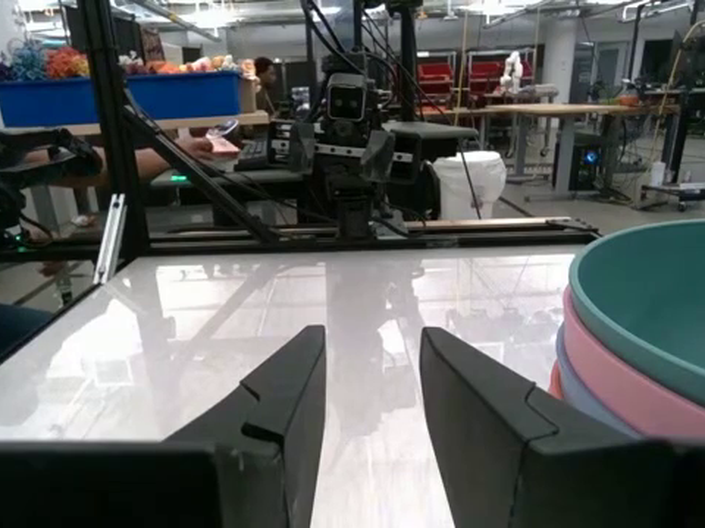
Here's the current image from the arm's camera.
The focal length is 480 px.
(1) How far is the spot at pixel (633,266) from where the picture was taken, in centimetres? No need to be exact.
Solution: Roughly 23 centimetres.
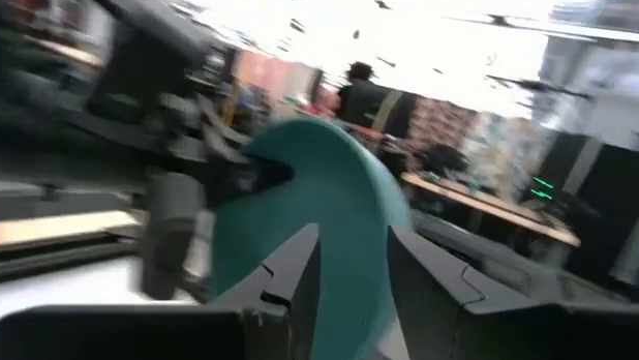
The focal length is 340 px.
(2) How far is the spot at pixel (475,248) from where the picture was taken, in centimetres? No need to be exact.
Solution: Roughly 237 centimetres.
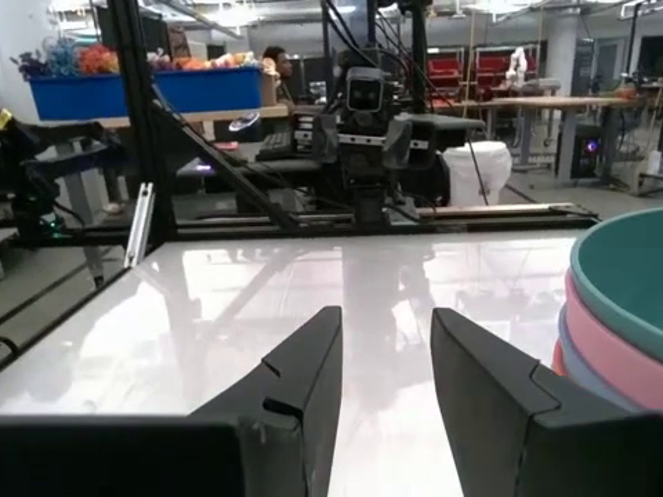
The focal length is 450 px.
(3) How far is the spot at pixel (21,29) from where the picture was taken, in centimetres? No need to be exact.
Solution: Roughly 361 centimetres.
